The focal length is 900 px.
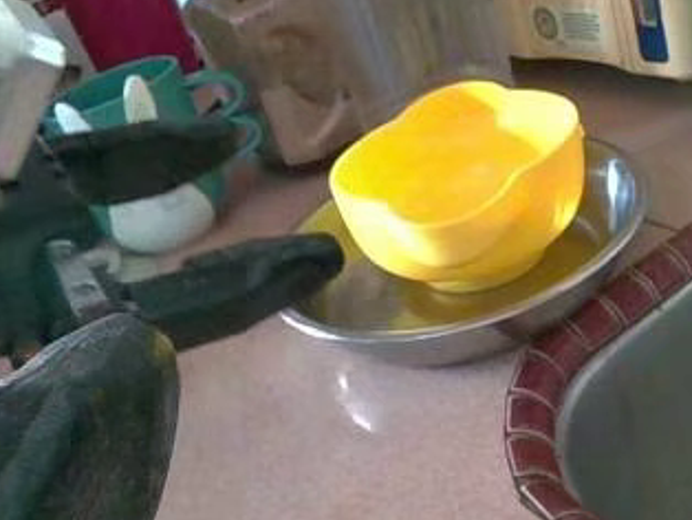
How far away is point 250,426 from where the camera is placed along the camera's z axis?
1.175 ft

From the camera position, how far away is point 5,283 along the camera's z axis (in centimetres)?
26.4

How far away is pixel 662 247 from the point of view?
14.33 inches

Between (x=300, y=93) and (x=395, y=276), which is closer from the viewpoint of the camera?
(x=395, y=276)

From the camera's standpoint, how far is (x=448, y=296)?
14.32 inches

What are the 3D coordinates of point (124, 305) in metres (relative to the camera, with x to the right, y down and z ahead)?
(-0.067, 0.014, 0.272)

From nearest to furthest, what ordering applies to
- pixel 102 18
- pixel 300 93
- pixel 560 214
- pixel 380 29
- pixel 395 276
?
1. pixel 560 214
2. pixel 395 276
3. pixel 380 29
4. pixel 300 93
5. pixel 102 18

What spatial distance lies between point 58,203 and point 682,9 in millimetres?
305

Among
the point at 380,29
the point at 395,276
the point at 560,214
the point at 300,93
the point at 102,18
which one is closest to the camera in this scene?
the point at 560,214

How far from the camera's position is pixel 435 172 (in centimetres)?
39.5

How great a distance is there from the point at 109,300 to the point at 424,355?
12.9cm

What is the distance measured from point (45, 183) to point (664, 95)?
342 millimetres

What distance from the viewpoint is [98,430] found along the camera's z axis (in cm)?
7.7

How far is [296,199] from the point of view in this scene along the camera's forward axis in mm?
529

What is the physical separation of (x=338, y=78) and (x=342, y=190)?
172mm

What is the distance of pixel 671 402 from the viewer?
1.190 ft

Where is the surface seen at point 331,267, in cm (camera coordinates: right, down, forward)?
(-0.5, 0.3, 32.7)

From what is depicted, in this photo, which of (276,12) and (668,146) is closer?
(668,146)

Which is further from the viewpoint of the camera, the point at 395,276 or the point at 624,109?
the point at 624,109

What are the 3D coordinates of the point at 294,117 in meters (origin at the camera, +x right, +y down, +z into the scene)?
(-0.030, -0.082, 0.525)

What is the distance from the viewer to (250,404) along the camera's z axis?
372 mm

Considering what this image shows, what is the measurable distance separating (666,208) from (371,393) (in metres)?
0.16
